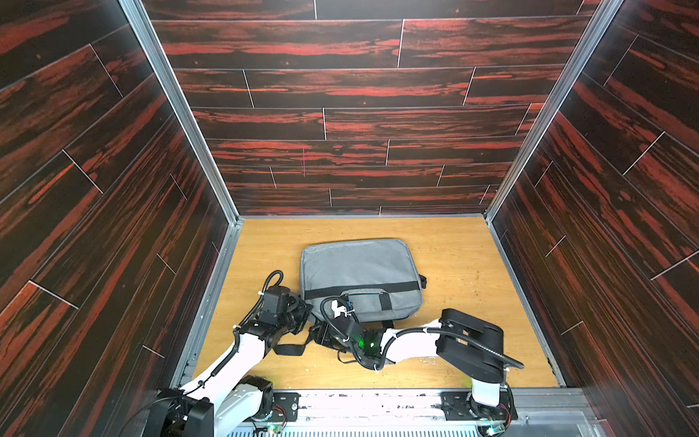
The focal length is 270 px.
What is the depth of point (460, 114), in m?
0.879
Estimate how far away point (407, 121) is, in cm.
89.7
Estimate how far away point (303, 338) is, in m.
0.873
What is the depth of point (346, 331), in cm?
63.9
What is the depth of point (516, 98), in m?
0.858
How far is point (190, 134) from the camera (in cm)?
91.8
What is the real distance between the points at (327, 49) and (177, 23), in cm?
39.9
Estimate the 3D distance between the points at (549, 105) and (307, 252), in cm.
94.1
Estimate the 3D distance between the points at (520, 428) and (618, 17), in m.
1.095
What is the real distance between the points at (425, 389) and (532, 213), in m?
0.718
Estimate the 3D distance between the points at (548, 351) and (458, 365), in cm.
65.4
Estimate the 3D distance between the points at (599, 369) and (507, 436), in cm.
30.7
